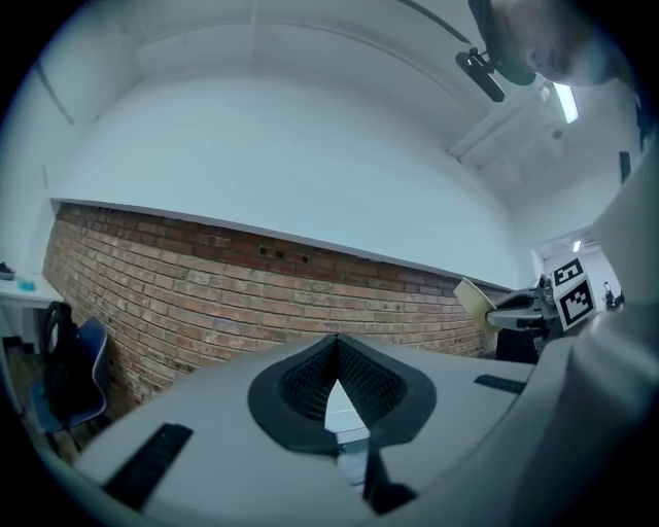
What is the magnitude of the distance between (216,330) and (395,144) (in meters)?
1.57

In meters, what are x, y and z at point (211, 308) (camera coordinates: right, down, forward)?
(-0.527, 0.208, 0.565)

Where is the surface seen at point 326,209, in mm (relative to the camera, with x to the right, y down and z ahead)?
(-23, -225, 660)

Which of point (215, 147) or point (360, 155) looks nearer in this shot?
point (215, 147)

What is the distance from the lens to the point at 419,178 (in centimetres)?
92.6

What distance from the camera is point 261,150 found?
2.065 ft

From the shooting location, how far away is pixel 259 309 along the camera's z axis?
2.053 ft

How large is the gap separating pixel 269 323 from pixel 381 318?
21.91 inches

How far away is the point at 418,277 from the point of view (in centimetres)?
90.3

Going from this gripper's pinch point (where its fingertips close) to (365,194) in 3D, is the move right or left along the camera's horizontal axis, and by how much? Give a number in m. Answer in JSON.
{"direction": "right", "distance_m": 0.158}

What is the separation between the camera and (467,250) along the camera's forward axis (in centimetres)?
93.9

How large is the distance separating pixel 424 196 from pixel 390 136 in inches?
21.60

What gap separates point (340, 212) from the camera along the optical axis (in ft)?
2.22

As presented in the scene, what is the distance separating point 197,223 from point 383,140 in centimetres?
126.2

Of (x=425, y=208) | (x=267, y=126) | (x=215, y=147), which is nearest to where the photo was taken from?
(x=215, y=147)

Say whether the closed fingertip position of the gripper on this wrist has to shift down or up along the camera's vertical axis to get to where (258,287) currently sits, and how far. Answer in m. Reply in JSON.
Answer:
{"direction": "down", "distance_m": 0.066}

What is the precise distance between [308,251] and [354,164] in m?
0.54

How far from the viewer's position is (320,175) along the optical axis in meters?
0.69

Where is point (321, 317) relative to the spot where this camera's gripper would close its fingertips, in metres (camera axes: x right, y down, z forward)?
(-0.056, 0.209, 0.582)

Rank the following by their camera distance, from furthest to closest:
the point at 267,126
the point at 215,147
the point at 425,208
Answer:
1. the point at 425,208
2. the point at 267,126
3. the point at 215,147

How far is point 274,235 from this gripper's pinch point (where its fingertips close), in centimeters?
57.8

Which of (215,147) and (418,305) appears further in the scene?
(418,305)

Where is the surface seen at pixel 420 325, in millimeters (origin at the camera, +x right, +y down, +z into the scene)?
(541, 399, 837)

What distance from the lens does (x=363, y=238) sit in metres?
0.68

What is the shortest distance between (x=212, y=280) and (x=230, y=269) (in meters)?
0.10

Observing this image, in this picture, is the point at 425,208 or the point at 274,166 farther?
the point at 425,208

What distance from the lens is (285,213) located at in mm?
603
